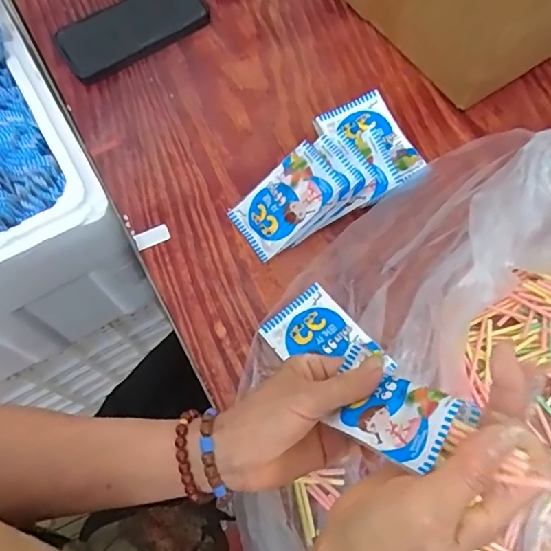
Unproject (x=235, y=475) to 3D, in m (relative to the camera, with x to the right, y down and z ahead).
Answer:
(-0.025, 0.129, 0.326)

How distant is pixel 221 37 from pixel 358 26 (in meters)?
0.157

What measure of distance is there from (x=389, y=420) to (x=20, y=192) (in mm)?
430

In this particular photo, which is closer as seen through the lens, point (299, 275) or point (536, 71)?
point (299, 275)

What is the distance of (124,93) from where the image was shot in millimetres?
568

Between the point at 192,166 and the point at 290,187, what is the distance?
11.7 cm

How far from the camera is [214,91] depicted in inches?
21.95

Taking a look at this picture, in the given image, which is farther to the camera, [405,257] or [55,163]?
[55,163]

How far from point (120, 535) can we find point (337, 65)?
1.674ft

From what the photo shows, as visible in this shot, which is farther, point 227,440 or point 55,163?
point 55,163

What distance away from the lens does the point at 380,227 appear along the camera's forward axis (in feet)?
1.476

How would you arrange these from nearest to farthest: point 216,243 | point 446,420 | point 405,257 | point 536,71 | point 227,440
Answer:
point 446,420 < point 227,440 < point 405,257 < point 216,243 < point 536,71

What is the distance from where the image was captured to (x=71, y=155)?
20.66 inches

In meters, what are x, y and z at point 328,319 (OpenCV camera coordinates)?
(0.047, 0.040, 0.453)

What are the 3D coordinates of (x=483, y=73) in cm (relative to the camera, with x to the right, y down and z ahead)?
(19.9, -19.3, 49.0)

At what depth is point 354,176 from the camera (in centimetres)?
46.8

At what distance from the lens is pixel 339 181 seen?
462 mm

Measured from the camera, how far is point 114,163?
1.753ft

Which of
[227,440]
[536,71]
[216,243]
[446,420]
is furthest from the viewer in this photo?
[536,71]

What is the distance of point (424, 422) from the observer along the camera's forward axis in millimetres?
279

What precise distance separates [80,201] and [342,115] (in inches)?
10.58

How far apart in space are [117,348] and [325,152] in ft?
1.711

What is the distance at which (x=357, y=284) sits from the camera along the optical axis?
1.529 ft
